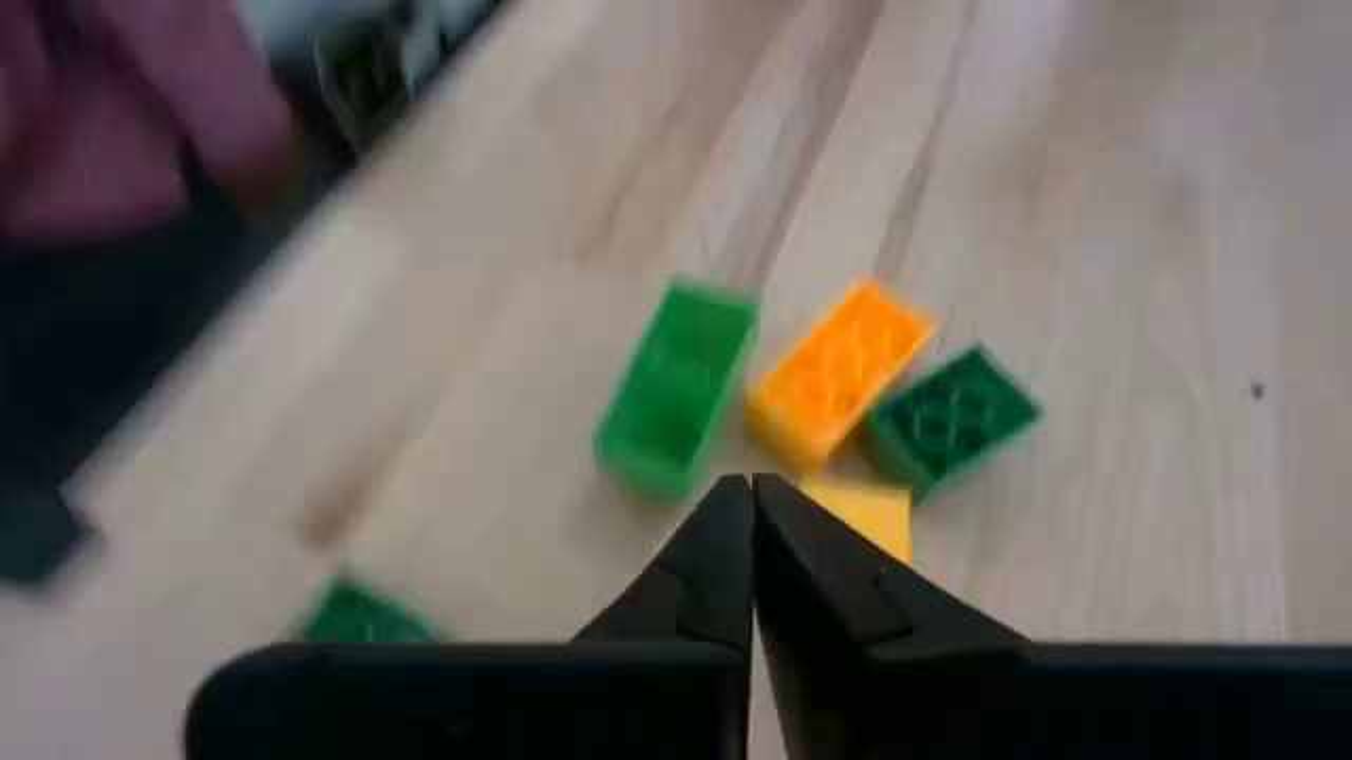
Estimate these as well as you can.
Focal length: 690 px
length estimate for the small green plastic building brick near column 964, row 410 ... 5.3 cm.
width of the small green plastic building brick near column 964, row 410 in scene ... 3.1 cm.
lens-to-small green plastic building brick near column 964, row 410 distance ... 22.4 cm.
